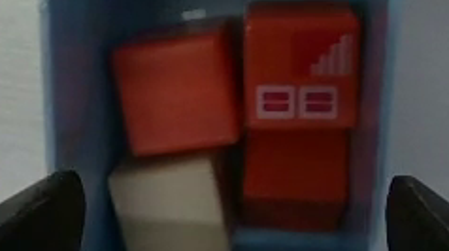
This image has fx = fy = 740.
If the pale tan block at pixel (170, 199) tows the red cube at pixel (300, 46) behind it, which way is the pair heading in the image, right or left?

Left

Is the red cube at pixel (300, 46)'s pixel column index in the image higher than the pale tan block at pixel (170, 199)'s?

Yes

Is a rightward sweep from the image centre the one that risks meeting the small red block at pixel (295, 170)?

Yes

